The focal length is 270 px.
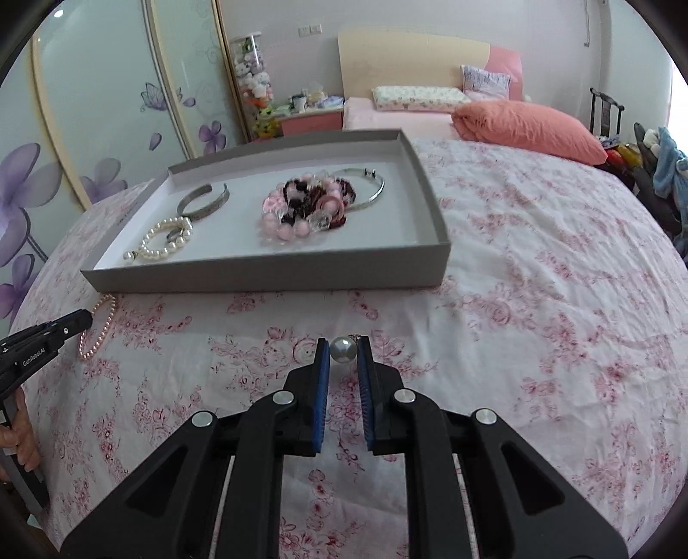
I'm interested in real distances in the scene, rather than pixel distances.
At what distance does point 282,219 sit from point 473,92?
2.068 m

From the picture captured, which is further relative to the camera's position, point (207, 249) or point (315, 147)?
point (315, 147)

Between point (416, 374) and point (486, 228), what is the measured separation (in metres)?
0.134

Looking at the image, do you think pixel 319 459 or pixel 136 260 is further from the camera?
pixel 136 260

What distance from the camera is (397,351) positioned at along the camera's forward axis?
13.2 cm

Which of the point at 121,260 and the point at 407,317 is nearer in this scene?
the point at 407,317

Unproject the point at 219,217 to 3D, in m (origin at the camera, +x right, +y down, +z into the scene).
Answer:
(-0.122, -0.061, 0.236)

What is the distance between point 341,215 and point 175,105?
1562 mm

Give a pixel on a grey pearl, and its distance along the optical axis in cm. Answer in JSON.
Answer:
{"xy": [342, 349], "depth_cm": 12.2}

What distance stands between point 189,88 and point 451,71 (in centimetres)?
184.1

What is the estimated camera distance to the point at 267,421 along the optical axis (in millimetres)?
62

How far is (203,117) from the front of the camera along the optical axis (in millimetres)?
1325

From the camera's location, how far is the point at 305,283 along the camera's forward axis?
15.6 centimetres

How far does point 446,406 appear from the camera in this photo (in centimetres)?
10.9

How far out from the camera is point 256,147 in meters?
0.288

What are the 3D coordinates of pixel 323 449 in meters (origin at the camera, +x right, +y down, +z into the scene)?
(-0.009, 0.077, 0.103)

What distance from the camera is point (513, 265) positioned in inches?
6.26

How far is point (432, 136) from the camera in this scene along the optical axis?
1089 mm
